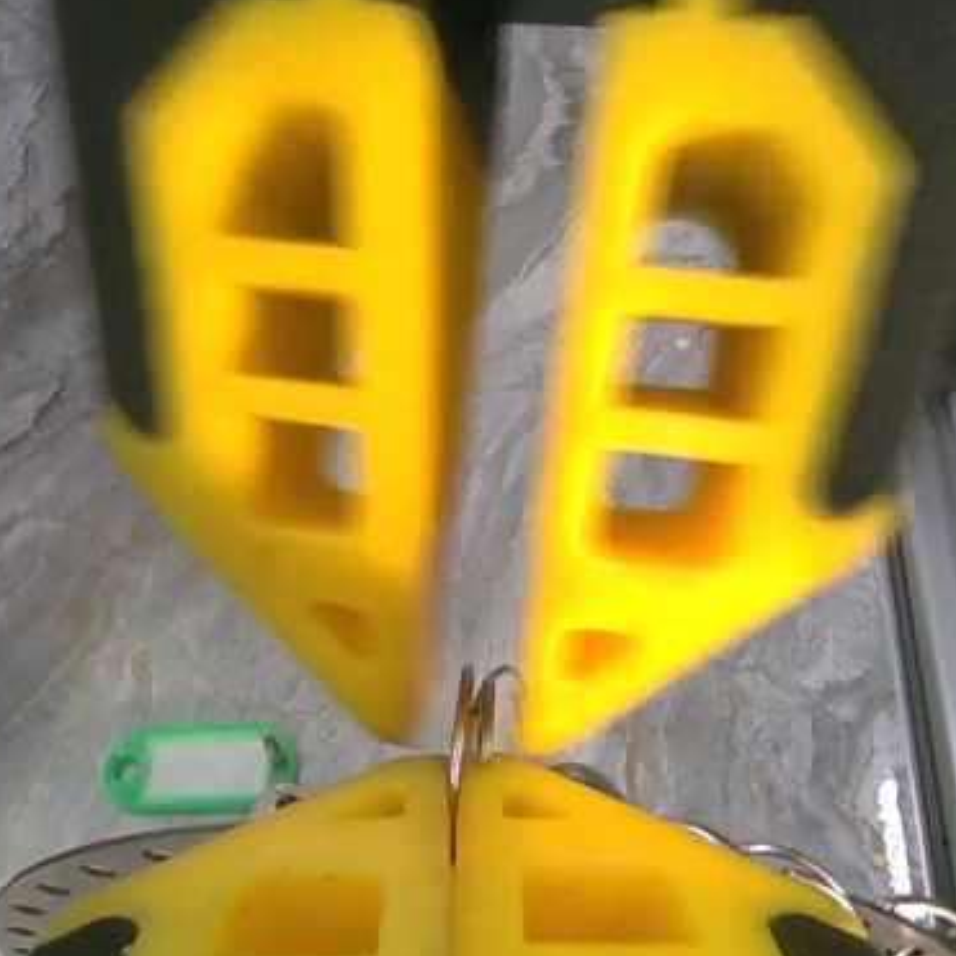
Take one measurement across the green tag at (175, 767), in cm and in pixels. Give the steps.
Physical size: about 4.9 cm
Opposite edges: (106, 767), (297, 767)
Size in pixels = 297 - 106 = 191 px
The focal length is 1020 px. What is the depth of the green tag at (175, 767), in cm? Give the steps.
Depth = focal length * physical size / size in pixels = 1020 * 4.9 / 191 = 26.2 cm
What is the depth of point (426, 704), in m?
0.09
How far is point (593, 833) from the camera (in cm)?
7.4
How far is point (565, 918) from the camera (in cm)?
7.2
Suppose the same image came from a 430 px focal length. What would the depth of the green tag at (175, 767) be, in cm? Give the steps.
Depth = focal length * physical size / size in pixels = 430 * 4.9 / 191 = 11.0 cm
